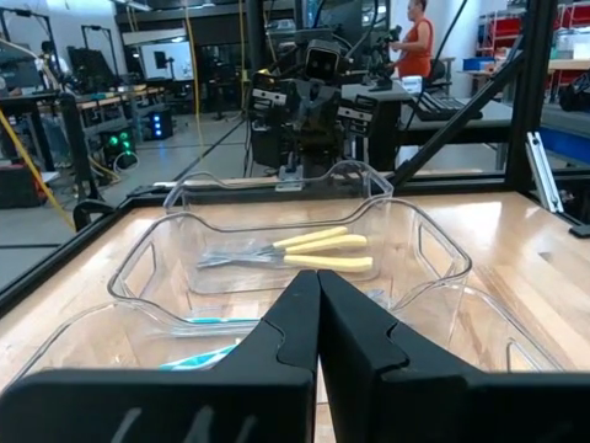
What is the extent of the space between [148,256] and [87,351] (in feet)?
0.35

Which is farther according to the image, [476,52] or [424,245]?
[476,52]

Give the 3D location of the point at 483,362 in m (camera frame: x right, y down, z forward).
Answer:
(0.149, 0.112, 0.319)

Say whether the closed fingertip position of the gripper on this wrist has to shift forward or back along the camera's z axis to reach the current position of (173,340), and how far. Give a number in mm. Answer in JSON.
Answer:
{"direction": "forward", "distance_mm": 263}

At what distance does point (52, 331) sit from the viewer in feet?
1.31

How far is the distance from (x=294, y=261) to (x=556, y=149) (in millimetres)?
3230

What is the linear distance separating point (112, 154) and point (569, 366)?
175.67 inches

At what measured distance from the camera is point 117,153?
13.631 feet

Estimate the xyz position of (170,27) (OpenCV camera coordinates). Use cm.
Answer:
(-133.8, -207.2, 421.1)

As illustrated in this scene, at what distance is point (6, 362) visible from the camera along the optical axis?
1.163 ft

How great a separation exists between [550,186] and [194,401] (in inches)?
29.82

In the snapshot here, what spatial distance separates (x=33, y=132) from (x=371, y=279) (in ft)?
15.36

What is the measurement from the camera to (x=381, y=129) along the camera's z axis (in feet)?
3.43

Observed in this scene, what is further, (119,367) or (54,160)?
(54,160)

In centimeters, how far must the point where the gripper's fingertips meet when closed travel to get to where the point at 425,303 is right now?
18.4

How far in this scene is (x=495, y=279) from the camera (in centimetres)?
43.9

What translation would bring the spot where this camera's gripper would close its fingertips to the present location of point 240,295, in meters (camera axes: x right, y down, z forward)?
(-0.068, 0.063, 0.334)

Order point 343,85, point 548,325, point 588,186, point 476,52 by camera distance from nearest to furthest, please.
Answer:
1. point 548,325
2. point 343,85
3. point 588,186
4. point 476,52

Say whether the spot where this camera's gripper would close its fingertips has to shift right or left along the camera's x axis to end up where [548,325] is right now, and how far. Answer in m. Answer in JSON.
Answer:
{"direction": "right", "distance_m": 0.219}

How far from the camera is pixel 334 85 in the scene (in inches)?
22.49

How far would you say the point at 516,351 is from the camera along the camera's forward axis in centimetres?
32.9

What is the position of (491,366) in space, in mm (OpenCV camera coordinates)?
(153, 113, 314)

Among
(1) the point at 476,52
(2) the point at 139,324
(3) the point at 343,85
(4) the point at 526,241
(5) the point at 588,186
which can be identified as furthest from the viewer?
(1) the point at 476,52

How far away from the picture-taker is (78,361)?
344 millimetres

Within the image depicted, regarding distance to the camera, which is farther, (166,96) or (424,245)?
(166,96)

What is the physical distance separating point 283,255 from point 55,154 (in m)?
4.84

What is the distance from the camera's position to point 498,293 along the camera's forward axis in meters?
0.41
